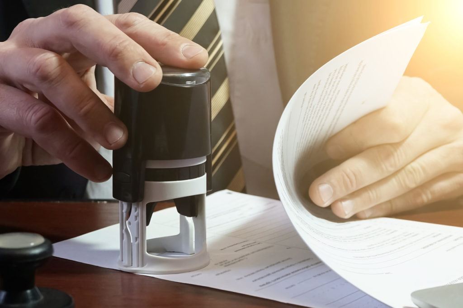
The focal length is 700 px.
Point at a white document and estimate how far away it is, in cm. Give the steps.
Location: (238, 255)
Edges: (55, 244), (386, 306)
Span in the image = sqrt((386 - 55)**2 + (306 - 244)**2) = 337 px
Actual span ~ 15.9 cm
Depth = focal length * actual span / span in the image = 700 * 15.9 / 337 = 33.0 cm
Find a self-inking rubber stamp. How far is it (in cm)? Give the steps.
Location: (164, 170)
Edges: (157, 272), (170, 67)
Span in the image = sqrt((170 - 157)**2 + (272 - 67)**2) = 205 px
Actual span ~ 8.8 cm
Depth = focal length * actual span / span in the image = 700 * 8.8 / 205 = 30.0 cm
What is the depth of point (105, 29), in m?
0.311
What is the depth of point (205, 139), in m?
0.305
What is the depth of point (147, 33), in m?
0.325
